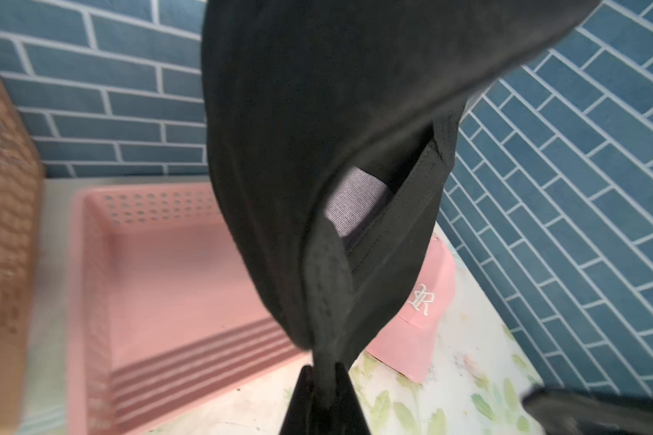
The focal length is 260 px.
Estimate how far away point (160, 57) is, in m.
0.325
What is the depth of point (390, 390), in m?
0.395
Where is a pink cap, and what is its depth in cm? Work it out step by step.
Position in the image: (402, 346)
Edge pixels: (392, 368), (454, 264)
Size in pixels = sqrt((454 - 392)^2 + (368 - 264)^2) = 121 px
True size ≈ 19.5 cm
Depth = focal length * true size / size in pixels = 260 * 19.5 / 121 = 41.9 cm
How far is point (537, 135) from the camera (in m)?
0.544
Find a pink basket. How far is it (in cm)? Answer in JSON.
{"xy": [175, 333], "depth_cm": 32.5}
